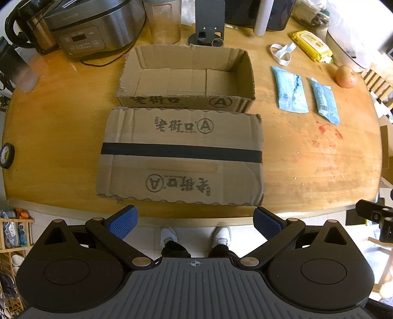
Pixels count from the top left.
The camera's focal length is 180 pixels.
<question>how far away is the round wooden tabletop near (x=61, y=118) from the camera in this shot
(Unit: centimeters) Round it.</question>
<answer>33 centimeters</answer>
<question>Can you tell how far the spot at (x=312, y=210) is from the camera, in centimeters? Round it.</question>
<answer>31 centimeters</answer>
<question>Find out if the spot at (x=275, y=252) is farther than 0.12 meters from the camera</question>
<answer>Nope</answer>
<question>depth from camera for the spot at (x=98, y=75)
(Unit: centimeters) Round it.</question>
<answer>36 centimeters</answer>
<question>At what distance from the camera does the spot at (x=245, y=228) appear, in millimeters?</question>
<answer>986 millimeters</answer>
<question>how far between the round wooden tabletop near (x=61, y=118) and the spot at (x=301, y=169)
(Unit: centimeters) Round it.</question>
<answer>54 centimeters</answer>
